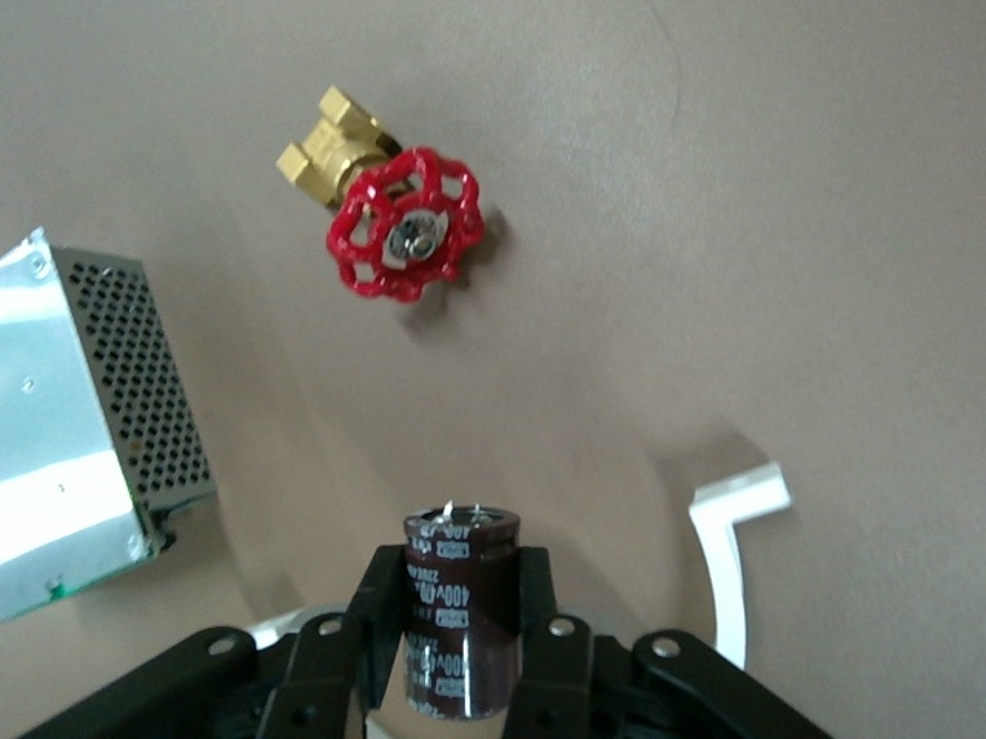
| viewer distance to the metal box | 0.21 m. |
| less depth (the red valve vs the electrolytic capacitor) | The electrolytic capacitor. |
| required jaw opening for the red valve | 0.05 m. |
